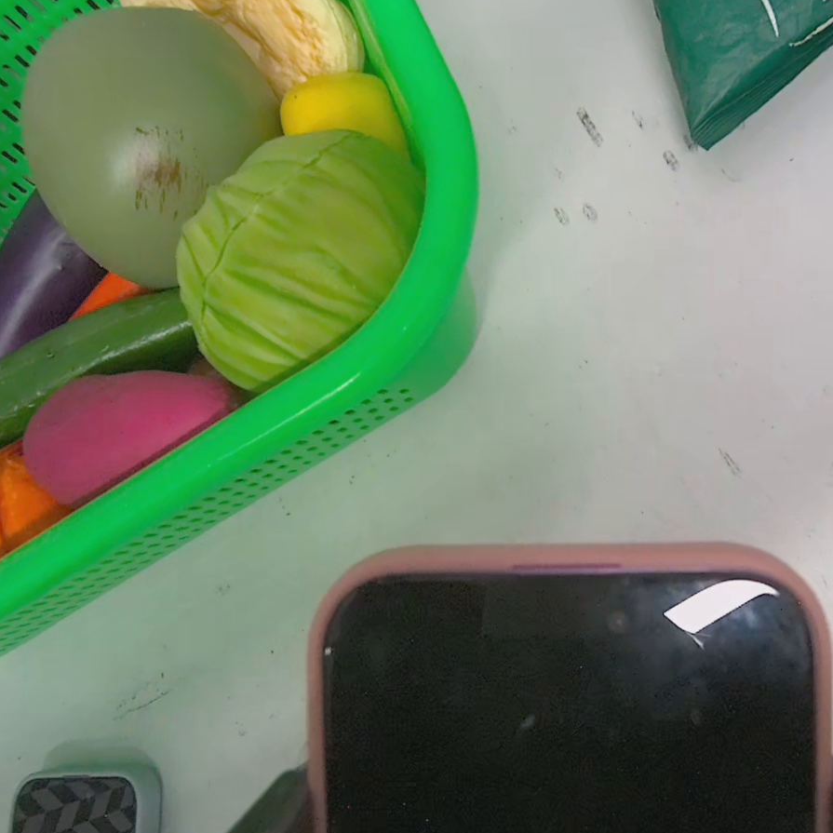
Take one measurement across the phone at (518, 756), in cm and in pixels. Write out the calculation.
Physical size ≈ 6.8 cm
Opposite edges: (310, 758), (831, 754)
Size in pixels = √((831 - 310)² + (758 - 754)²) = 521 px
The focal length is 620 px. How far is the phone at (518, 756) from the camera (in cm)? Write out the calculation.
Depth = focal length · physical size / size in pixels = 620 · 6.8 / 521 = 8.1 cm
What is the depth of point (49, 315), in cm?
29.3
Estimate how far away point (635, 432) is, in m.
0.243
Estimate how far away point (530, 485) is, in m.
0.250
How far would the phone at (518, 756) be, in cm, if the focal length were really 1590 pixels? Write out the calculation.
Depth = focal length · physical size / size in pixels = 1590 · 6.8 / 521 = 20.8 cm
